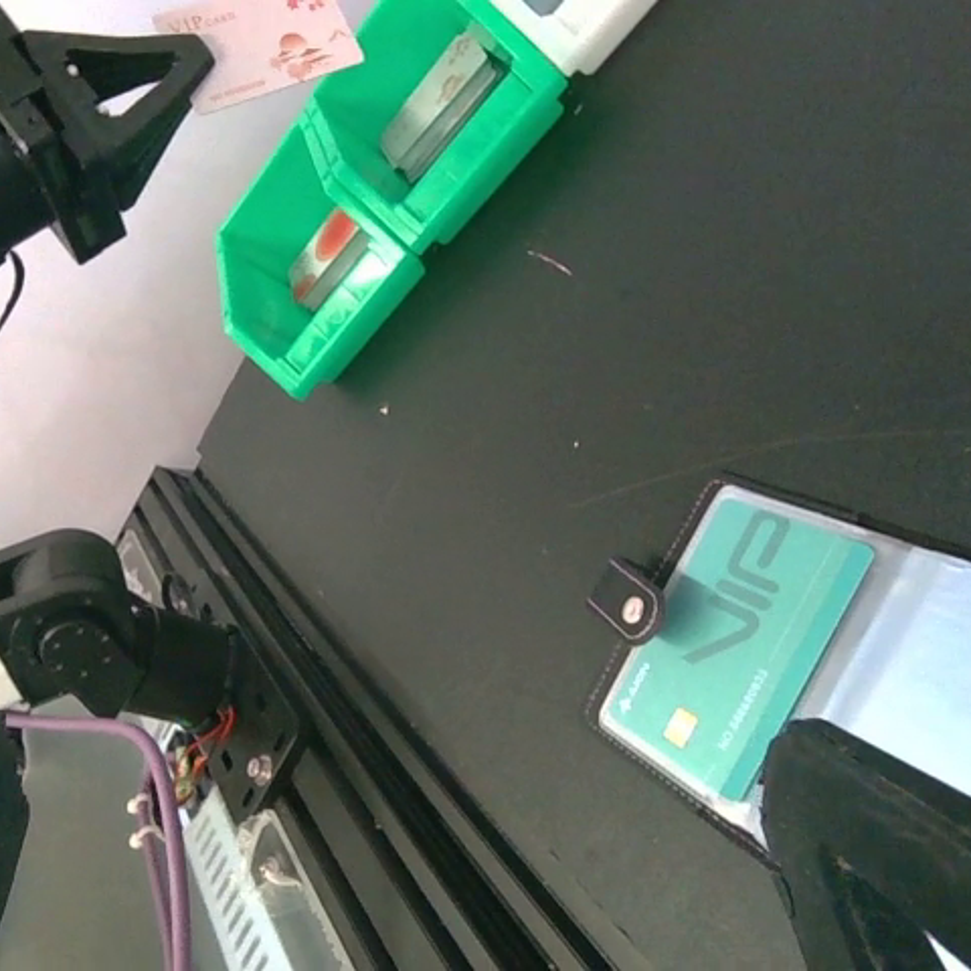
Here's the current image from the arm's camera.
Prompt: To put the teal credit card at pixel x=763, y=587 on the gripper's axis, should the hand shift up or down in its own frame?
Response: Shift down.

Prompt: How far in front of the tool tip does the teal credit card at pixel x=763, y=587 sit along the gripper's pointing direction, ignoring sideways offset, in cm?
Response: Approximately 14.1 centimetres.

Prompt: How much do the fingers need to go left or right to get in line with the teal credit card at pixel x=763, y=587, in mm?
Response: Should be 119 millimetres right.

